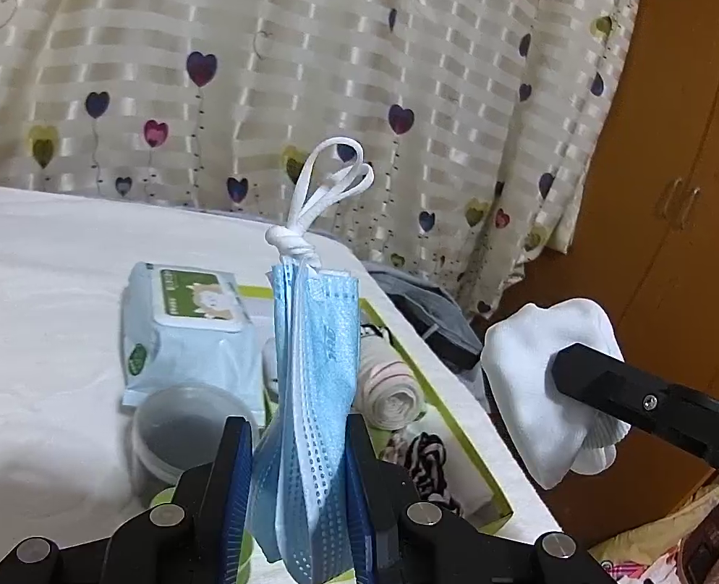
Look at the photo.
Operator: i need the depth for the blue mask at (x=312, y=395)
Roughly is fine. Reply in plain English.
Robot: From where the picture was taken, the blue mask at (x=312, y=395) is about 10 cm away.
Operator: How far away does the point at (x=383, y=52) sit from the point where this was shot? Roughly is fine. Reply in plain English.
Robot: The picture puts the point at (x=383, y=52) at a depth of 76 cm.
Operator: Who is nearer to the camera, the point at (x=434, y=314) or the point at (x=210, y=495)? Reply in plain English.
Robot: Comparing the point at (x=434, y=314) with the point at (x=210, y=495), the nearer to the camera is the point at (x=210, y=495).
Operator: is the camera less than 40 cm away from the point at (x=43, y=514)
Robot: Yes
Operator: How far are the point at (x=434, y=314) and the point at (x=210, y=495) from each other? Roughly is fine. Reply in plain English.
Robot: Measured in 3D, the distance from the point at (x=434, y=314) to the point at (x=210, y=495) is 85 cm.
Operator: The point at (x=43, y=514) and the blue mask at (x=312, y=395): distance? Roughly is fine. Reply in plain English.
Robot: The distance separating the point at (x=43, y=514) and the blue mask at (x=312, y=395) is roughly 21 cm.
